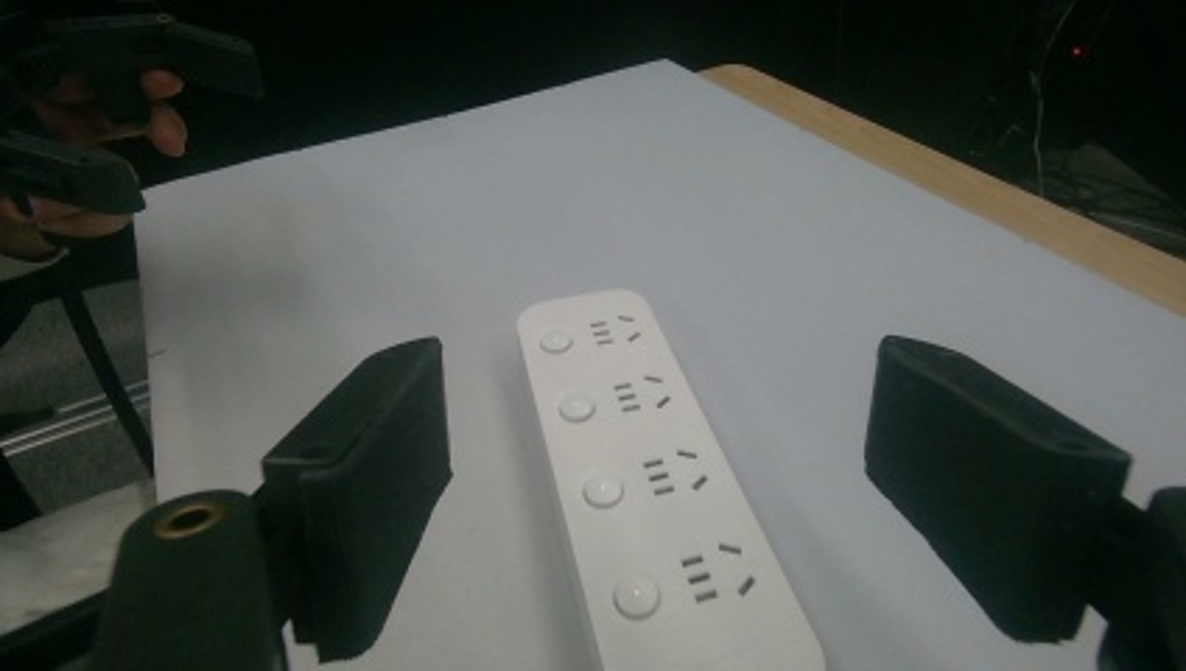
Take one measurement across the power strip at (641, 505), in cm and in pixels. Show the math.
Actual span ≈ 6.6 cm
Endpoints: (572, 540), (725, 464)
Apparent span = √((725 − 572)² + (540 − 464)²) = 171 px
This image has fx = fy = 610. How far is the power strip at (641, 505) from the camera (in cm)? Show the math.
Depth = focal length × actual span / apparent span = 610 × 6.6 / 171 = 23.5 cm
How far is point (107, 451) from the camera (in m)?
1.094
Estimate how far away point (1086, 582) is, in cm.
6.7
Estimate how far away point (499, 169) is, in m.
0.478
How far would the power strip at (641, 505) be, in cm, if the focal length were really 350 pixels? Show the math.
Depth = focal length × actual span / apparent span = 350 × 6.6 / 171 = 13.5 cm
